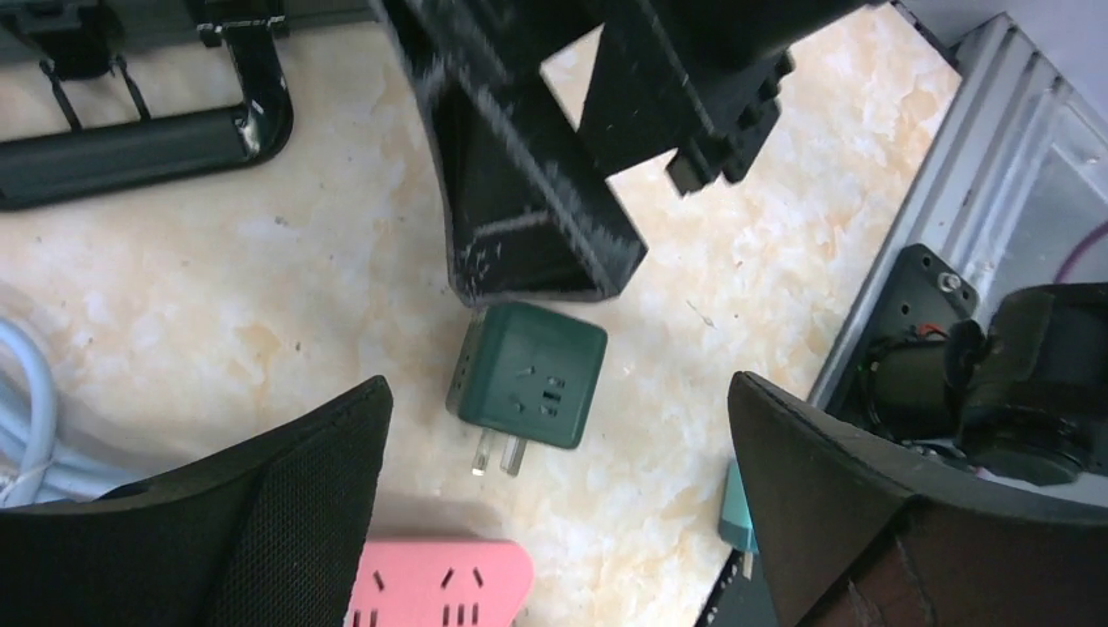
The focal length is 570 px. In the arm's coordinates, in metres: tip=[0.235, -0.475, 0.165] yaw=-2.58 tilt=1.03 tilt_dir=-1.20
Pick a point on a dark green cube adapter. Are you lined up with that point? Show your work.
Dark green cube adapter: at (532, 352)
Spot straight below the gripper: (499, 387)
Gap right in the image ≈ 0.014 m
Gap up in the image ≈ 0.015 m
Image right, in the arm's axes = (cos(yaw), sin(yaw)) = (cos(-2.58), sin(-2.58)) = (-0.846, -0.533)
Image up, in the arm's axes = (-sin(yaw), cos(yaw)) = (0.533, -0.846)
Move = gap right × image right + gap up × image up = 0.014 × (-0.846, -0.533) + 0.015 × (0.533, -0.846) = (-0.004, -0.020) m
Target = tip + move = (0.235, -0.475) + (-0.004, -0.020) = (0.231, -0.495) m
Length of the move = √((-0.004)² + (-0.020)²) = 0.02040 m
Lined up (within 0.02 m)? 0.02040 ≥ 0.02, so no
